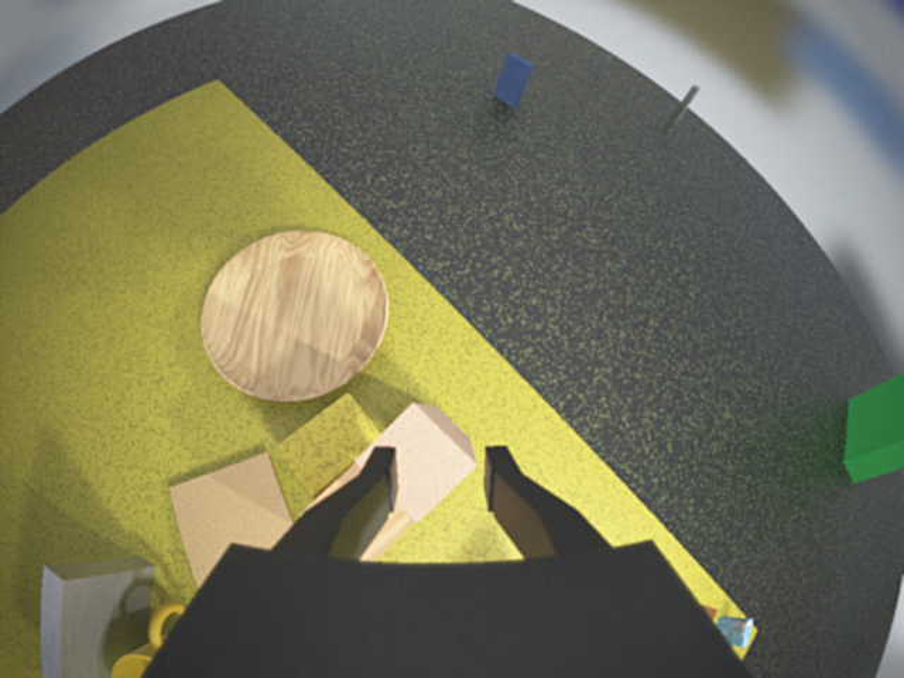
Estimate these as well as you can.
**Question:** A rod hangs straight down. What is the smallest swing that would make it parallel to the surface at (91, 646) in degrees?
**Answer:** Approximately 0°

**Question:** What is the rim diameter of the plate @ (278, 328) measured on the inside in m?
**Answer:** Approximately 0.21 metres

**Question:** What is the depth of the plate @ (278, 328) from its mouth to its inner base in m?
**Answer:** Approximately 0.02 metres

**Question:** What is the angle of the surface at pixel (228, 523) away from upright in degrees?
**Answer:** Approximately 81°

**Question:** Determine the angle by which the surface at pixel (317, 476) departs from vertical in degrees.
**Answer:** Approximately 90°

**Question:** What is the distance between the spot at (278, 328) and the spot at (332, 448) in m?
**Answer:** Approximately 0.16 metres

